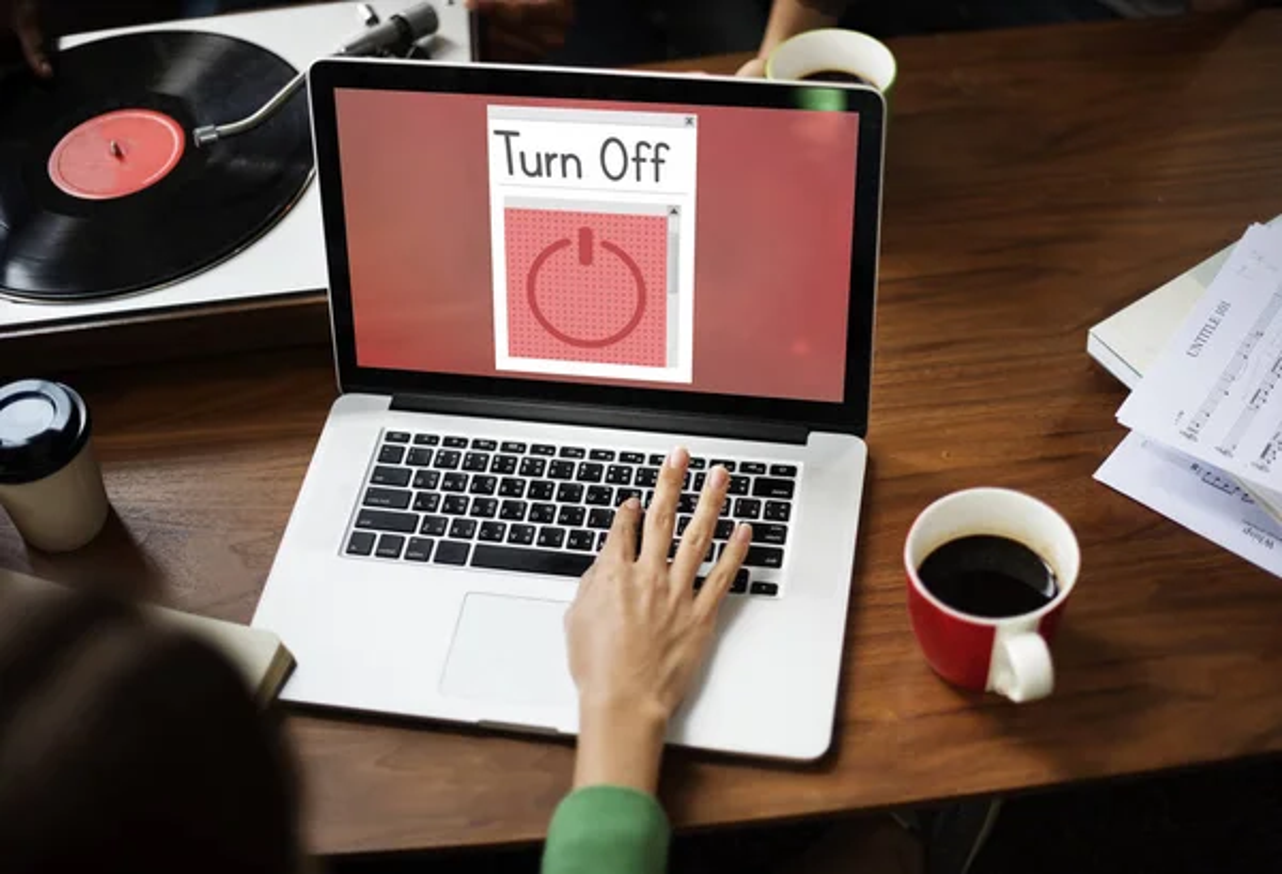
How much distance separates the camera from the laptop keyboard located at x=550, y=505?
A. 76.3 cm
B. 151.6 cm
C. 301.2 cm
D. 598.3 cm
B. 151.6 cm
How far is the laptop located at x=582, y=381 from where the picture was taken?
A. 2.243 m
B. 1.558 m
B. 1.558 m
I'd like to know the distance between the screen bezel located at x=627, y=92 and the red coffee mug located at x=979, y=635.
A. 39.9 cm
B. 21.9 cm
A. 39.9 cm
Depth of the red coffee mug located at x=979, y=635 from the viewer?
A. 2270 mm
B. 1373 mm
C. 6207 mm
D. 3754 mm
B. 1373 mm
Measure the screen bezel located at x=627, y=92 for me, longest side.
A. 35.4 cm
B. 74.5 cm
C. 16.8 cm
A. 35.4 cm
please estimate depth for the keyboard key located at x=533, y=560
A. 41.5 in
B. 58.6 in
B. 58.6 in
